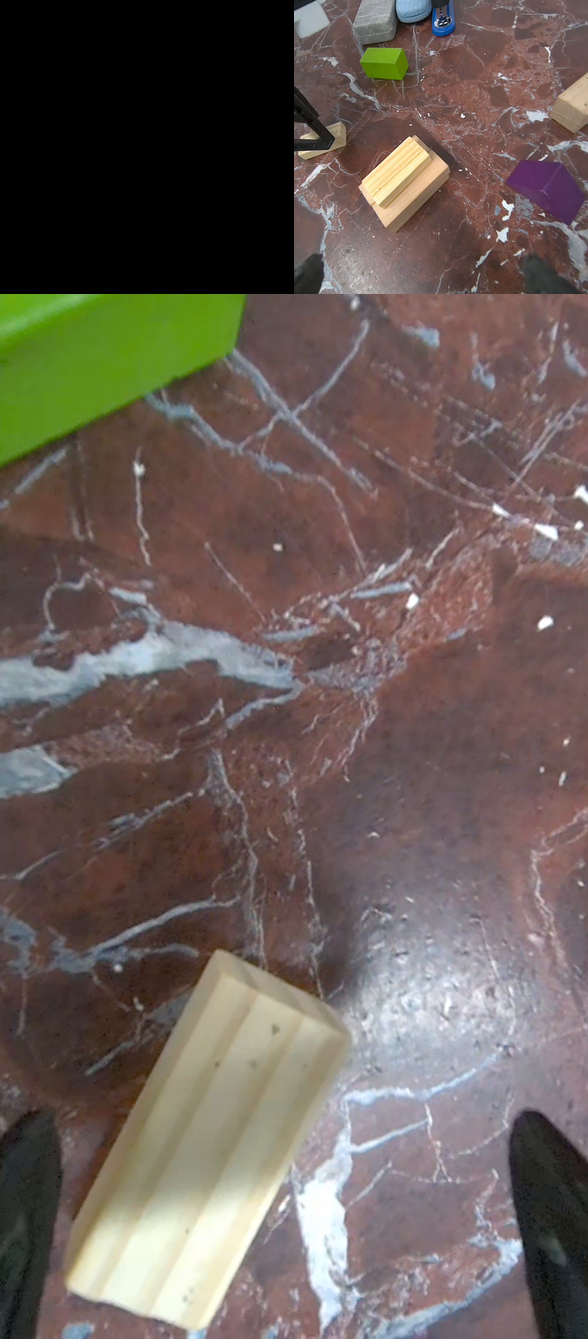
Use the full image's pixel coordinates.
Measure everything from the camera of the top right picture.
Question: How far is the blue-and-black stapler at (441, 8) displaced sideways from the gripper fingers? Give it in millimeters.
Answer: Right 35mm.

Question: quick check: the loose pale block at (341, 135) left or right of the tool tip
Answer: Left.

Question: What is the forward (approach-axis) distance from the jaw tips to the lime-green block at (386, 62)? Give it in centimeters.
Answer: 23.7cm.

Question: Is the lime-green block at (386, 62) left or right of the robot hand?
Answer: Left.

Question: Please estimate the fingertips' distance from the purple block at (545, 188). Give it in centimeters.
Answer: 11.8cm.

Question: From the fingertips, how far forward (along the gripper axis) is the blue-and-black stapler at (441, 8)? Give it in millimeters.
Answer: 293mm.

